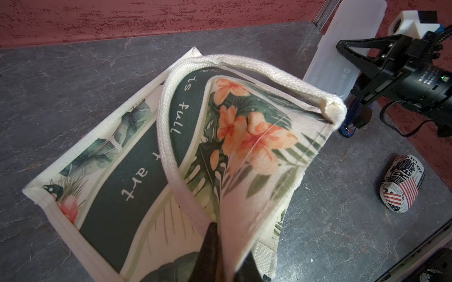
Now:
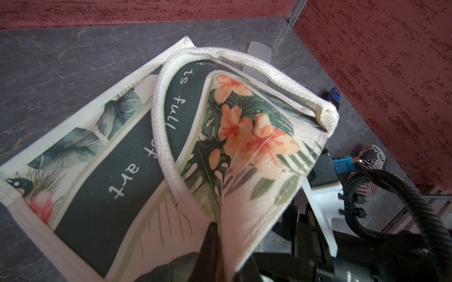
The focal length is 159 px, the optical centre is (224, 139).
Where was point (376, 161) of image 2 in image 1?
[413, 172]
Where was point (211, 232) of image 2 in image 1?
on the gripper
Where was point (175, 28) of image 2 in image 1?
[207, 36]
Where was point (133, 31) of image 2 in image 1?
[170, 41]
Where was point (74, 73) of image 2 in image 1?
[123, 79]
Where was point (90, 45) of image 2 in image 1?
[135, 54]
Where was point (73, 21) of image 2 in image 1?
[121, 33]
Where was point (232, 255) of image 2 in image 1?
on the gripper
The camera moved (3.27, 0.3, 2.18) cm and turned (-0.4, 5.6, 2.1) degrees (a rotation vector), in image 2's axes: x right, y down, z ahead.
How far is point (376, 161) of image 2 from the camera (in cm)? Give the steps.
Match in image 1: (413, 172)
Lens distortion: small
With the camera's turn undone = (413, 172) rotated by (0.4, -5.6, -2.1) degrees = (380, 162)
Disparity in x = 380 - 376 = 4 px, too small to triangulate
Estimated depth ≈ 38.8 cm
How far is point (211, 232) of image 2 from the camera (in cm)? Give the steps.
Match in image 1: it moves with the camera, so can't triangulate
Estimated depth ≈ 8.3 cm
